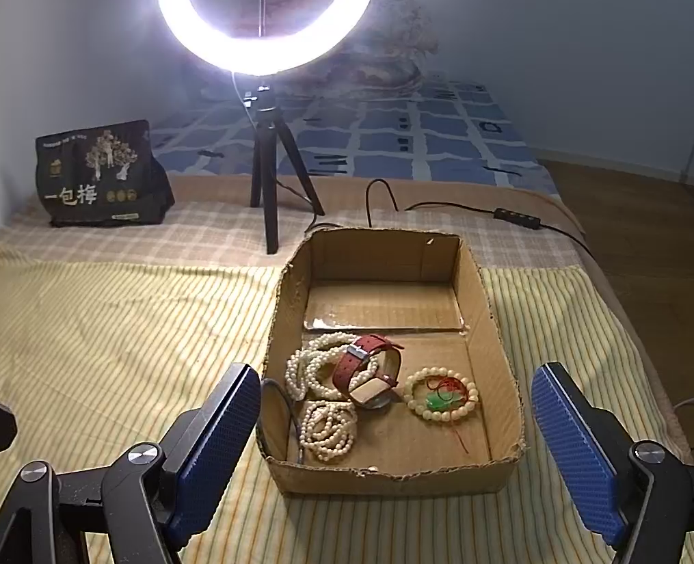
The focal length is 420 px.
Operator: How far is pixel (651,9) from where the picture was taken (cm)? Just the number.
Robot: 114.5
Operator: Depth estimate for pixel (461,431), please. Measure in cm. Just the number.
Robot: 30.8
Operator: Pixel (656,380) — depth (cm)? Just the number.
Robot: 35.0
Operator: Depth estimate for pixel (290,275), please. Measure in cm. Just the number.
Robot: 39.3
